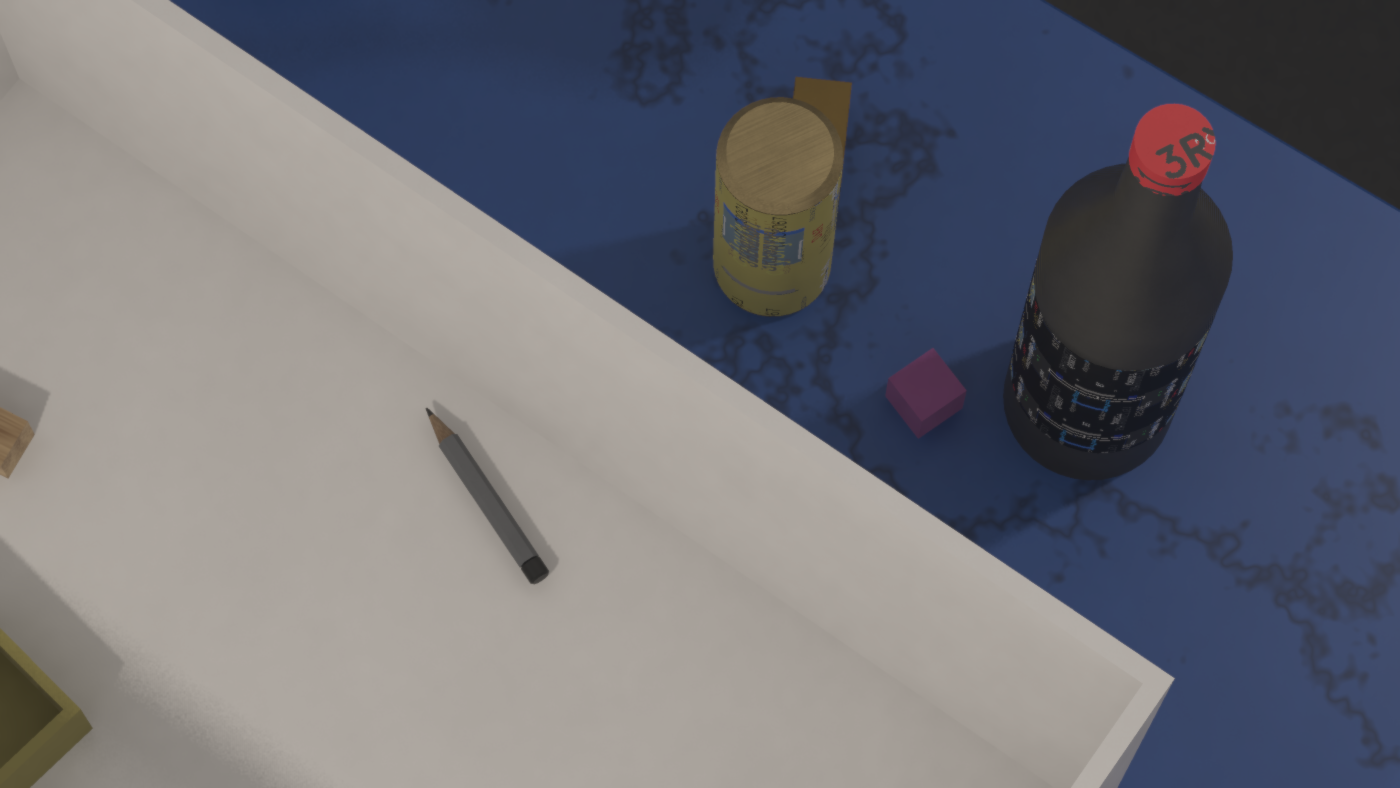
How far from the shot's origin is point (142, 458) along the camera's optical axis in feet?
5.388

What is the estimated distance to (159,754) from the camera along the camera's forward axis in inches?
62.99

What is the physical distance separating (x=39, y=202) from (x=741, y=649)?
37.9cm

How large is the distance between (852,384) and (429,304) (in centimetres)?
20.2

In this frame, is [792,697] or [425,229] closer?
[425,229]

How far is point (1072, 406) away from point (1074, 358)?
0.054m

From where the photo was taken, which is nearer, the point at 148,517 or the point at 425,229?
the point at 425,229

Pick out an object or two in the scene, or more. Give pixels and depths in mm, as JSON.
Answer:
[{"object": "pencil", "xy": [489, 501], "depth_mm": 1627}, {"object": "can", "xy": [776, 205], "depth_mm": 1543}]

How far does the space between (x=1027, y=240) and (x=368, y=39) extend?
316 mm

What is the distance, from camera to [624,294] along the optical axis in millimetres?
1672

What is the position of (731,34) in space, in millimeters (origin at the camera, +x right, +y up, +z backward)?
(15, 166, -1712)

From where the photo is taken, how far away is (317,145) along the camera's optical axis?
148.2 centimetres

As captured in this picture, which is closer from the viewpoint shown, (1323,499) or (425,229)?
(425,229)

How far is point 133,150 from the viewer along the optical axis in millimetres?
1678

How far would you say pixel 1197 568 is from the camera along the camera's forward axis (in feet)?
5.357

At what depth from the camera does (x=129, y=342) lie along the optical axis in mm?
1659

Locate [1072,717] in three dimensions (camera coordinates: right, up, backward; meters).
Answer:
(0.149, -0.130, -1.489)

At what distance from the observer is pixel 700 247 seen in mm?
1679
